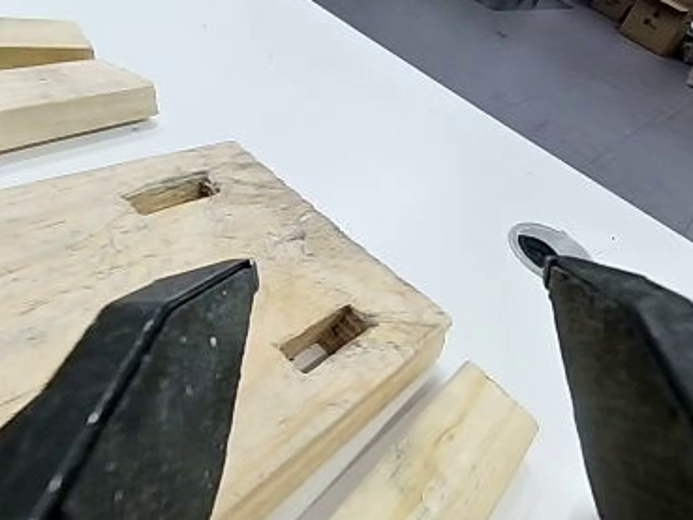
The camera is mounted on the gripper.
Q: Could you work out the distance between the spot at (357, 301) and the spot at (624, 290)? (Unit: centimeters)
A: 14.8
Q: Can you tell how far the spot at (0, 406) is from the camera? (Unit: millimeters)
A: 153
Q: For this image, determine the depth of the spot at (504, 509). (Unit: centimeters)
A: 19.9
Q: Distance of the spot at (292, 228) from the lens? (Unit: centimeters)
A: 24.0
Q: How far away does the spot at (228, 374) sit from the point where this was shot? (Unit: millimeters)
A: 95
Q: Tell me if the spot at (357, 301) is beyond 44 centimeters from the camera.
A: No
